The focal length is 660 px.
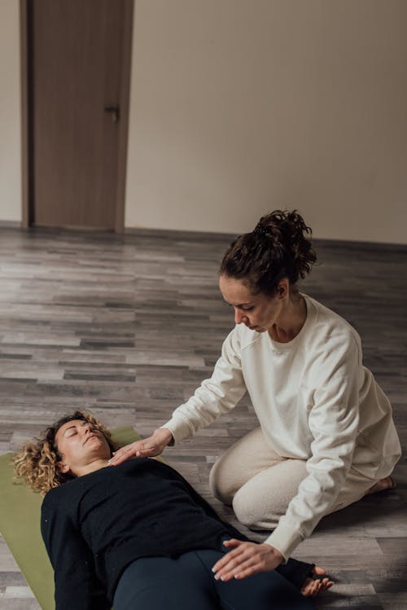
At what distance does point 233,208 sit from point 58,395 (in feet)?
9.66

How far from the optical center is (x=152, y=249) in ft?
15.9

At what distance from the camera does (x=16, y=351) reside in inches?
117

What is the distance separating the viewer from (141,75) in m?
4.80

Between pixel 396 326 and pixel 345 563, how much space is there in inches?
81.0

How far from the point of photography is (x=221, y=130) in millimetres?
4996

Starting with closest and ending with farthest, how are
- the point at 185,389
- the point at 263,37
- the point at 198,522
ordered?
1. the point at 198,522
2. the point at 185,389
3. the point at 263,37

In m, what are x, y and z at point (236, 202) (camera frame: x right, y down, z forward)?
(0.26, -0.81, 5.19)

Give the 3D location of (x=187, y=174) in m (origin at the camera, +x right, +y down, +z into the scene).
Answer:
(-0.12, -1.01, 5.08)

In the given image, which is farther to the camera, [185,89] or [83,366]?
[185,89]

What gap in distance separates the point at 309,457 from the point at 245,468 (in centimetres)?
22

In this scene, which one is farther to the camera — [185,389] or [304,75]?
[304,75]

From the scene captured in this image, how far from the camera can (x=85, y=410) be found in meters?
2.50

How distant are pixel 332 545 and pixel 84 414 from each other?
0.84 metres

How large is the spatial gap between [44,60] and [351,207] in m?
2.59

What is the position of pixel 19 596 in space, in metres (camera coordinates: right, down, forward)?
(-0.46, 0.72, 1.62)

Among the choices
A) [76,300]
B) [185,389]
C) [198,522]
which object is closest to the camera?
[198,522]

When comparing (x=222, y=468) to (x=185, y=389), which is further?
(x=185, y=389)

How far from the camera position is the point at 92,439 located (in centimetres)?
188

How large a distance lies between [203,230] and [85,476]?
146 inches

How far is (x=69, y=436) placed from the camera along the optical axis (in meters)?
1.90

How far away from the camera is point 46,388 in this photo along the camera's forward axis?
8.71 feet

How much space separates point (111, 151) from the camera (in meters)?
5.02
